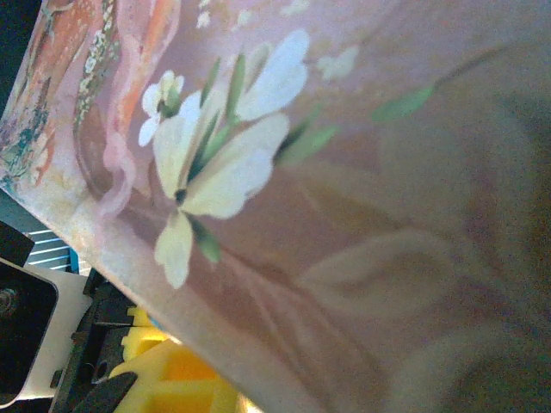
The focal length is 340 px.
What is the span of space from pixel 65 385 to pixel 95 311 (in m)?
0.029

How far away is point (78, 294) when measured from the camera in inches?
5.76

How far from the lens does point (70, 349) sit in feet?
0.455

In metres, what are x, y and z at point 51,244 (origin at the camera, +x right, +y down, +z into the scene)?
(-0.403, 0.062, 0.596)

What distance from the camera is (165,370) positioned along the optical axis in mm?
64

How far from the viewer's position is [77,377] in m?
0.130

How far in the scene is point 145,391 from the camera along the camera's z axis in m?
0.058

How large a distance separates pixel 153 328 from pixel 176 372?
7.3 cm

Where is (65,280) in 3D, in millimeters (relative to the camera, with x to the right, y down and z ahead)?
(-89, 30, 140)

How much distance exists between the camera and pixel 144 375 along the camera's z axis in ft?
0.206

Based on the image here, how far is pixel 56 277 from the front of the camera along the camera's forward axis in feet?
0.447

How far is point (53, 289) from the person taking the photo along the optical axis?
0.133m

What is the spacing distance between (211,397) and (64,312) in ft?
0.362

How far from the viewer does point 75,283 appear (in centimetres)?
14.6

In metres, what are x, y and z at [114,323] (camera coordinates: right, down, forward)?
(-0.065, 0.046, 0.135)
